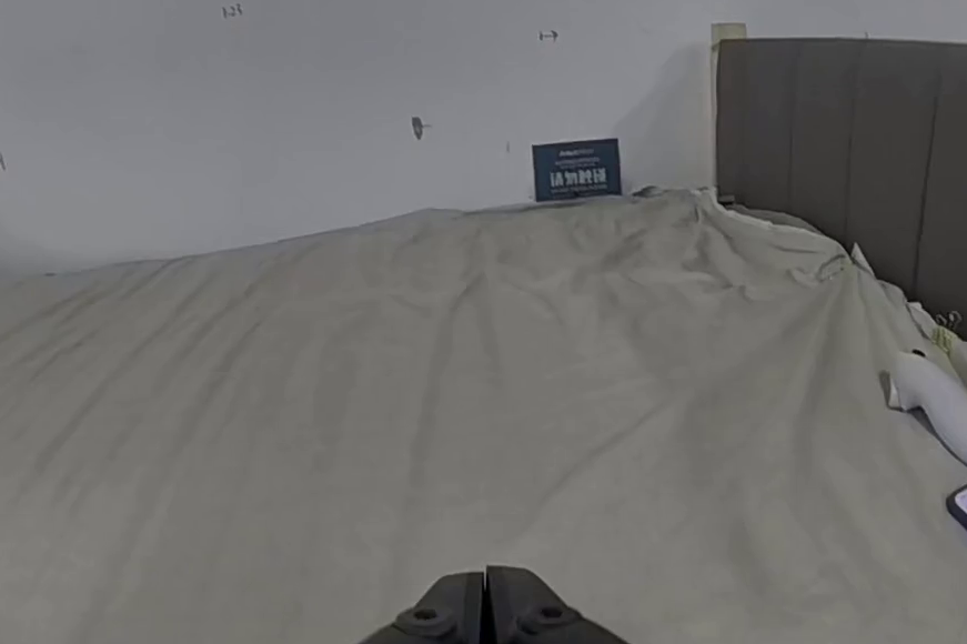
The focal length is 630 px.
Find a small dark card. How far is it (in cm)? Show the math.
Location: (567, 168)
Endpoints: (535, 173), (618, 166)
Size in pixels = sqrt((618 - 535)^2 + (173 - 166)^2) = 83 px
True size ≈ 17.1 cm
Distance from the camera = focal length * true size / size in pixels = 630 * 17.1 / 83 = 129.8 cm
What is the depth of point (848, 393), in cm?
49.3
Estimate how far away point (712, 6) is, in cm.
114.4
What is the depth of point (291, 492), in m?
0.47
